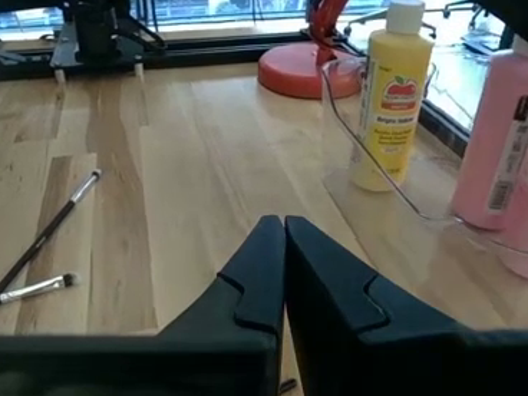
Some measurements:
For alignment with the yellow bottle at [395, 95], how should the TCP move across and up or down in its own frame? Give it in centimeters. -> 10.9 cm right / 3.1 cm down
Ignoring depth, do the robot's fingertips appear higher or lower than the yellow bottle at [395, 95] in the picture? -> lower
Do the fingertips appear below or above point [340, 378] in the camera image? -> above
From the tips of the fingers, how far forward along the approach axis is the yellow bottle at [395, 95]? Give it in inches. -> ~10.5 in
